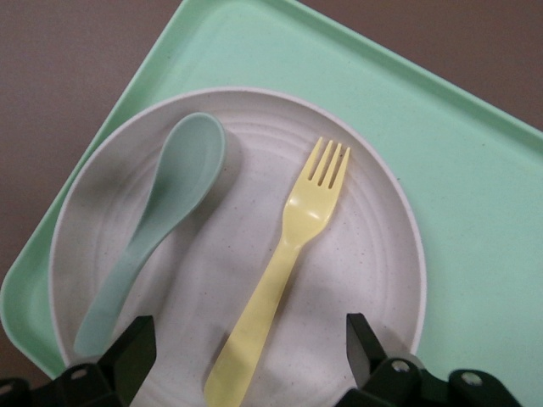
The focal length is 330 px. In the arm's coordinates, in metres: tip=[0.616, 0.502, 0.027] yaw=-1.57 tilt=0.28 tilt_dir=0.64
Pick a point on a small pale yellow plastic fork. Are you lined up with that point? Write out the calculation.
Small pale yellow plastic fork: at (310, 205)
Where the gripper would land: (257, 318)
Error right in the image ≈ 0.030 m
Error up in the image ≈ 0.060 m
Image right, in the arm's axes = (cos(yaw), sin(yaw)) = (cos(-1.57), sin(-1.57)) = (0.001, -1.000)
Image up, in the arm's axes = (-sin(yaw), cos(yaw)) = (1.000, 0.001)
Move = error right × image right + error up × image up = 0.030 × (0.001, -1.000) + 0.060 × (1.000, 0.001) = (0.060, -0.030) m
Target = tip + move = (0.616, 0.502) + (0.060, -0.030) = (0.676, 0.472) m
Length of the move = √(0.060² + (-0.030)²) = 0.067 m
Lined up (within 0.02 m)? 0.067 ≥ 0.02, so no
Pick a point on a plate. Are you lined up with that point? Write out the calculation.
Plate: at (362, 266)
Where the gripper would land: (257, 318)
Error right in the image ≈ 0.057 m
Error up in the image ≈ 0.027 m
Image right, in the arm's axes = (cos(yaw), sin(yaw)) = (cos(-1.57), sin(-1.57)) = (0.001, -1.000)
Image up, in the arm's axes = (-sin(yaw), cos(yaw)) = (1.000, 0.001)
Move = error right × image right + error up × image up = 0.057 × (0.001, -1.000) + 0.027 × (1.000, 0.001) = (0.027, -0.057) m
Target = tip + move = (0.616, 0.502) + (0.027, -0.057) = (0.643, 0.445) m
Length of the move = √(0.027² + (-0.057)²) = 0.063 m
Lined up (within 0.02 m)? 0.063 ≥ 0.02, so no
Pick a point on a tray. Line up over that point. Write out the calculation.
Tray: at (467, 161)
Where the gripper would land: (257, 318)
Error right in the image ≈ 0.115 m
Error up in the image ≈ 0.084 m
Image right, in the arm's axes = (cos(yaw), sin(yaw)) = (cos(-1.57), sin(-1.57)) = (0.001, -1.000)
Image up, in the arm's axes = (-sin(yaw), cos(yaw)) = (1.000, 0.001)
Move = error right × image right + error up × image up = 0.115 × (0.001, -1.000) + 0.084 × (1.000, 0.001) = (0.084, -0.115) m
Target = tip + move = (0.616, 0.502) + (0.084, -0.115) = (0.700, 0.387) m
Length of the move = √(0.084² + (-0.115)²) = 0.142 m
Lined up before moving (within 0.02 m)? 0.142 ≥ 0.02, so no
